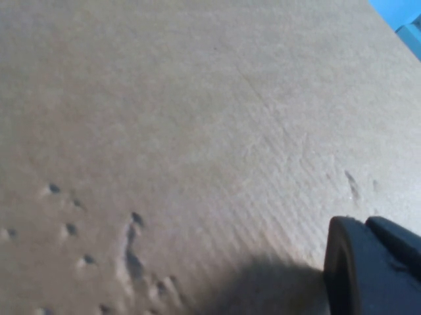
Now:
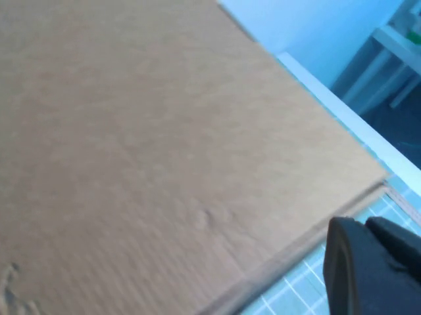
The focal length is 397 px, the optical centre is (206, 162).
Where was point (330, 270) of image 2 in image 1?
on the gripper
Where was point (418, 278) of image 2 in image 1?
on the gripper
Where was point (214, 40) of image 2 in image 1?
out of view
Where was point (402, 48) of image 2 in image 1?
out of view
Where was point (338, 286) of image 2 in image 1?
on the gripper
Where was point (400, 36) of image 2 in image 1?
out of view
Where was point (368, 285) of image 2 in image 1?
on the gripper
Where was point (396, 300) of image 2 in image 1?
on the gripper
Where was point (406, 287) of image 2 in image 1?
on the gripper
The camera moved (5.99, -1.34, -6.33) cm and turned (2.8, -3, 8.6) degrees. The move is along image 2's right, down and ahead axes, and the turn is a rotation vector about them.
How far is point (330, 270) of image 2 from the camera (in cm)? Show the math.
In image 1: it moves with the camera, so can't triangulate
Estimated depth ~ 11.2 cm
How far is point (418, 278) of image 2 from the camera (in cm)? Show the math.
In image 1: it moves with the camera, so can't triangulate
Estimated depth ~ 8.5 cm
